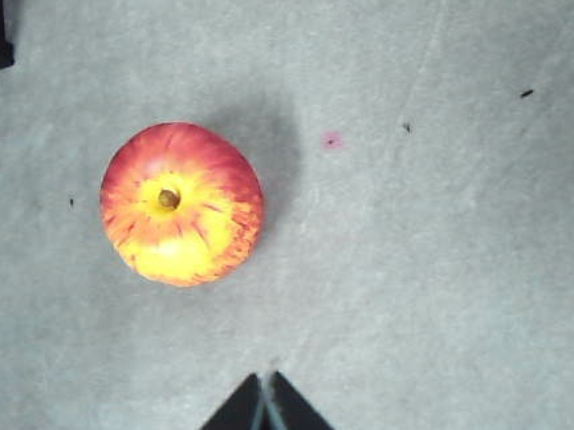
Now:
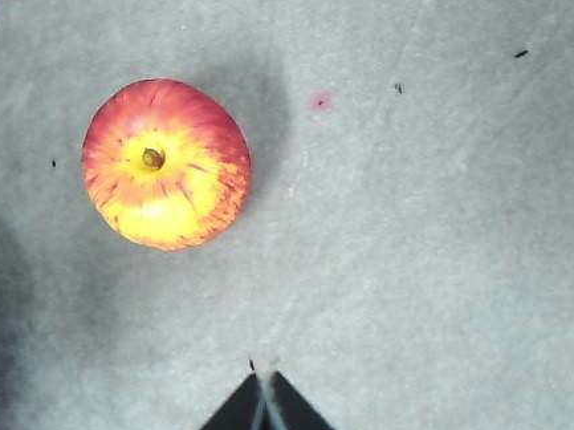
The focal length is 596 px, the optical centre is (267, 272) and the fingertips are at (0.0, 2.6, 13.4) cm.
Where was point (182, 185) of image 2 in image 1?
[197, 225]
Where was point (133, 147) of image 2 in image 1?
[149, 189]
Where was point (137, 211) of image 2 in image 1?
[153, 250]
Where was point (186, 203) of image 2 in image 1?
[200, 242]
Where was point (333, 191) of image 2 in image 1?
[344, 227]
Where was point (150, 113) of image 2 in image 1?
[166, 156]
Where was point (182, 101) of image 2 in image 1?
[196, 144]
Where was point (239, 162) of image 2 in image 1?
[252, 201]
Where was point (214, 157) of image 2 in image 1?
[227, 197]
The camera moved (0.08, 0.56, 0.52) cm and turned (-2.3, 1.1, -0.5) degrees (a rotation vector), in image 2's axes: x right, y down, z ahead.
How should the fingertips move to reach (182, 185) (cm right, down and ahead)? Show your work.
Same point in image 1: (197, 225)
Lens distortion: small
Corrected for the turn = (197, 225) rotated by (2.3, -1.1, 0.5) degrees = (186, 200)
Disparity in y = 200 − 185 = 15 px
Pixels from centre = 200 − 272 = -72 px
Depth = (focal length × move down − pixels from centre × move ahead) / disparity = (596 × 0.56 − (-72) × 0.52) / 15 = (333.76 − (-37.44)) / 15 = 371.2 / 15 = 24.7 cm
Right of the camera = (x − centre x) × depth / focal length = (182 − 267) × 24.7 / 596 = -3.5 cm
Down from the camera = (y − centre y) × depth / focal length = (185 − 272) × 24.7 / 596 = -3.6 cm
From the fingertips = (right, down, depth) − fingertips = (-3.5, -3.6, 24.7) − (0.0, 2.6, 13.4) = (-3.5, -6.2, 11.3) cm
Between the fingers? no
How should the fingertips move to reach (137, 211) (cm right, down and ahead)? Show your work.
Same point in image 1: (153, 250)
Lens distortion: small
Corrected for the turn = (153, 250) rotated by (2.3, -1.1, 0.5) degrees = (141, 225)
Disparity in y = 225 − 211 = 14 px
Pixels from centre = 225 − 272 = -47 px
Depth = (focal length × move down − pixels from centre × move ahead) / disparity = (596 × 0.56 − (-47) × 0.52) / 14 = (333.76 − (-24.44)) / 14 = 358.2 / 14 = 25.6 cm
Right of the camera = (x − centre x) × depth / focal length = (137 − 267) × 25.6 / 596 = -5.6 cm
Down from the camera = (y − centre y) × depth / focal length = (211 − 272) × 25.6 / 596 = -2.6 cm
From the fingertips = (right, down, depth) − fingertips = (-5.6, -2.6, 25.6) − (0.0, 2.6, 13.4) = (-5.6, -5.2, 12.2) cm
Between the fingers? no
